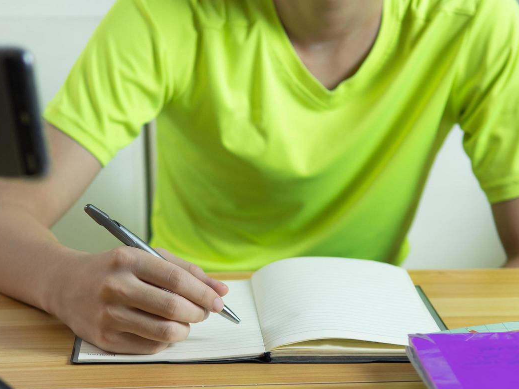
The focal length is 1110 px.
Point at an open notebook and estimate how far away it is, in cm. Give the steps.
Location: (301, 317)
Endpoints: (71, 356), (421, 299)
Size in the image = sqrt((421 - 71)^2 + (356 - 299)^2) = 355 px
Real size: about 26.4 cm
Distance from the camera = focal length * real size / size in the image = 1110 * 26.4 / 355 = 82.5 cm
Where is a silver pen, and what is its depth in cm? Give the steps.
Location: (138, 244)
Endpoints: (84, 206), (240, 321)
Size in the image = sqrt((240 - 84)^2 + (321 - 206)^2) = 194 px
Real size: about 14.7 cm
Distance from the camera = focal length * real size / size in the image = 1110 * 14.7 / 194 = 84.1 cm
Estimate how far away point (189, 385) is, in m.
0.758
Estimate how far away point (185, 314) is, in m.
0.784
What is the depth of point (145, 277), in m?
0.799
